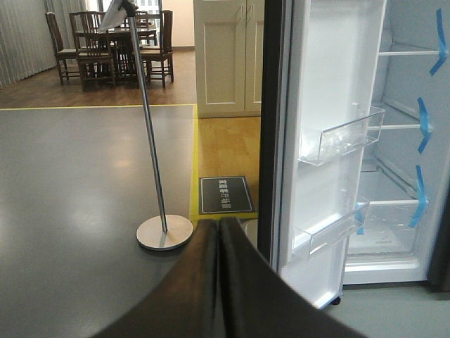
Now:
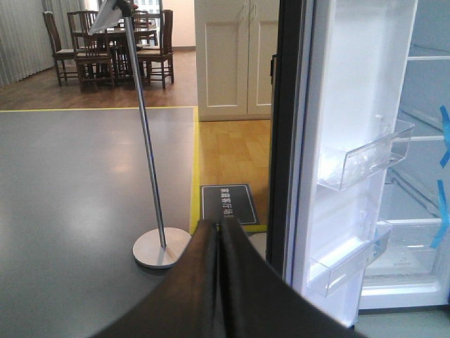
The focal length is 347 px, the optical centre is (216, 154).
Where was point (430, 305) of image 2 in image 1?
[411, 281]
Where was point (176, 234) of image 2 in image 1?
[176, 220]
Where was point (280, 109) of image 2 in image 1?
[266, 96]
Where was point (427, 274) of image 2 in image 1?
[407, 251]
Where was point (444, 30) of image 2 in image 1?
[420, 28]
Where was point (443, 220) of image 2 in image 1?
[420, 201]
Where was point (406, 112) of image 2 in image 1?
[388, 104]
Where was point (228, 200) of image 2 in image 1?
[226, 190]
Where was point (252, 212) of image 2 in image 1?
[248, 201]
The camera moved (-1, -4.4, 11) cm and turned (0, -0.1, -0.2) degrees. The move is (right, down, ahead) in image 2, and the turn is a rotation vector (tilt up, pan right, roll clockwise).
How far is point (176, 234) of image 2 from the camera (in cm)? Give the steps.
In image 1: (176, 220)
Lens distortion: small
Corrected for the turn = (176, 220) rotated by (0, 0.1, 0.2) degrees = (176, 220)
Shift in y = 220 - 234 = -14 px
Pixels from centre = 220 - 154 = 66 px
Depth = (focal length * move down - pixels from centre * move ahead) / shift = (347 * (-4.4) - 66 * 11) / (-14) = (-1526.8 - 726) / (-14) = -2252.8 / (-14) = 160.9 cm
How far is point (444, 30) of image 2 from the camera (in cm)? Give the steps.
In image 1: (420, 28)
Lens distortion: small
Corrected for the turn = (420, 28) rotated by (0, 0.1, 0.2) degrees = (421, 29)
Shift in x = 421 - 444 = -23 px
Pixels from centre = 421 - 216 = 205 px
Depth = (focal length * move right - pixels from centre * move ahead) / shift = (347 * (-1) - 205 * 11) / (-23) = (-347 - 2255) / (-23) = -2602 / (-23) = 113.1 cm
